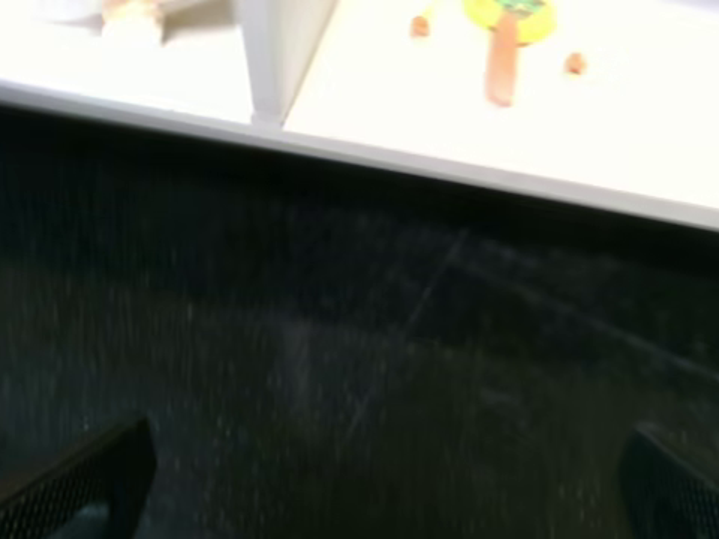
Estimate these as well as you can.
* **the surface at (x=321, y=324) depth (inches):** 9.6
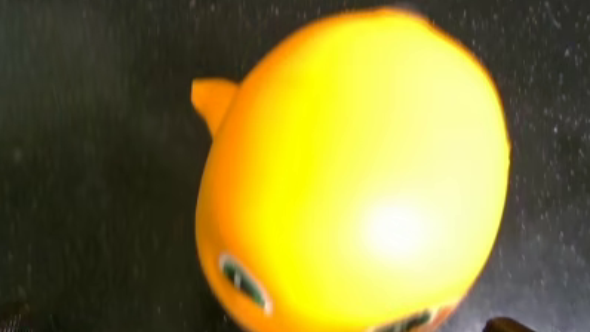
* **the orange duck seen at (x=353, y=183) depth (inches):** 2.8
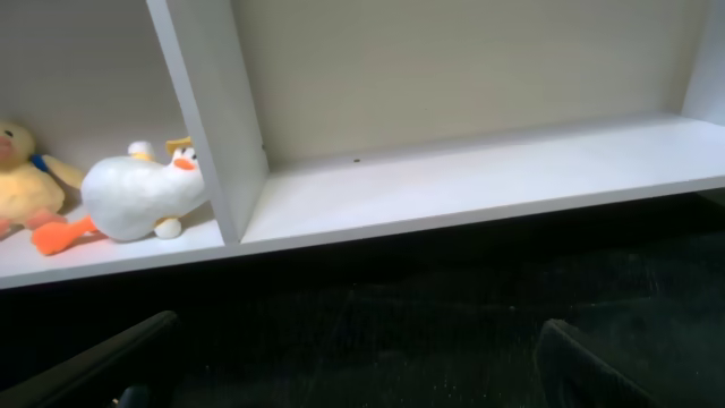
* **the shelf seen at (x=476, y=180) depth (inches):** 14.4
